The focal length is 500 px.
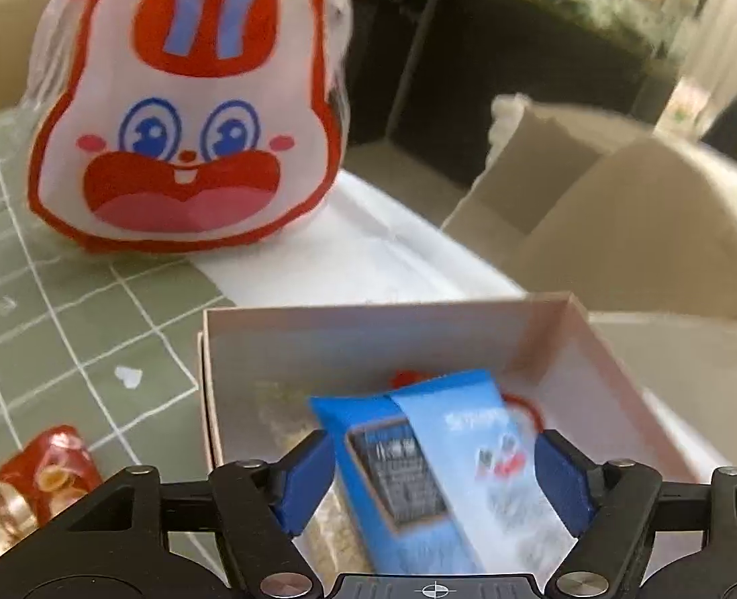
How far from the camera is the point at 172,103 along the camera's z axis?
0.243 m

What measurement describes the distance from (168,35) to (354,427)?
0.217 metres

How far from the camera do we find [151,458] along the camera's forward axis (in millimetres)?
211

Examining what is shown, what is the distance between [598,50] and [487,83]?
502mm

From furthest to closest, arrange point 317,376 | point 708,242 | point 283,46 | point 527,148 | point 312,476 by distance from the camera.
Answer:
point 527,148 → point 708,242 → point 283,46 → point 317,376 → point 312,476

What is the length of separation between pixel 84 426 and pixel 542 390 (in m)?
0.256

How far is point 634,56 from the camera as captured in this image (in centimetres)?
142.8

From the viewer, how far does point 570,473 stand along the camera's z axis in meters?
0.102

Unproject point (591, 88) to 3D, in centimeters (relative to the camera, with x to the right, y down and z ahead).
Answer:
(78.9, -78.3, 159.1)

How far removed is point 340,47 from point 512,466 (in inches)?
10.40

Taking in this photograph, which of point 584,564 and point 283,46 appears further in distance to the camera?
point 283,46

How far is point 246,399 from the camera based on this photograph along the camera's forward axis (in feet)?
0.728

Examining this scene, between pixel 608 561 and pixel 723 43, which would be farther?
pixel 723 43

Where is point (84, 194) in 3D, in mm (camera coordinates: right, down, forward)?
(-163, -60, 250)

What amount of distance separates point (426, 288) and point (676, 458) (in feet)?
0.648

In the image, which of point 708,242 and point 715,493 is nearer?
point 715,493

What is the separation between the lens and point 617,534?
66 millimetres

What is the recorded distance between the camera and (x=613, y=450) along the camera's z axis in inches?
9.19

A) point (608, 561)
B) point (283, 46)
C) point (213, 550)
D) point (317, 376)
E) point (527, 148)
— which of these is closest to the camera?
point (608, 561)

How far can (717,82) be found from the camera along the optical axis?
3263 millimetres

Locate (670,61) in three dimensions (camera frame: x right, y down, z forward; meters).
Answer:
(1.091, -0.913, 1.480)

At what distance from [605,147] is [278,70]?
449 mm

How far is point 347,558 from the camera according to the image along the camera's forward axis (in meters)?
0.177
